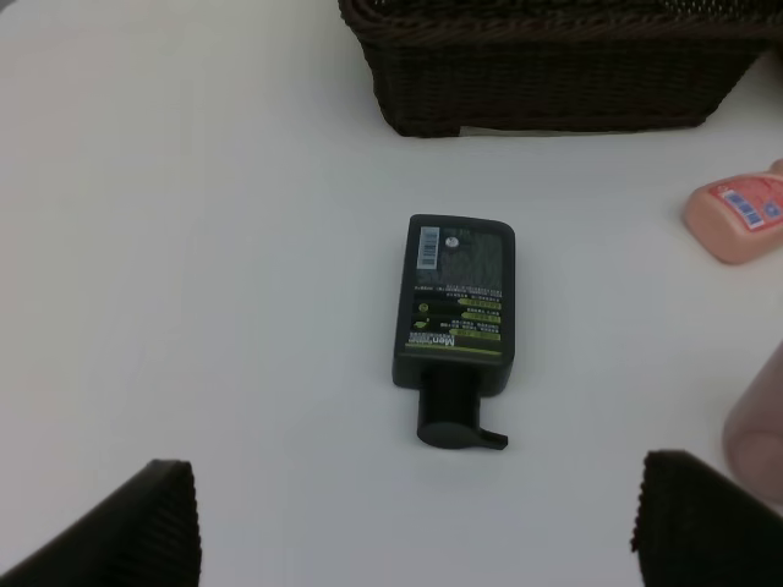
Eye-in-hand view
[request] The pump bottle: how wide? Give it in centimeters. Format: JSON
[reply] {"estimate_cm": 6.3}
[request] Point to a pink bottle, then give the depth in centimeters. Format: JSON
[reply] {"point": [738, 215], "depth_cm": 44.6}
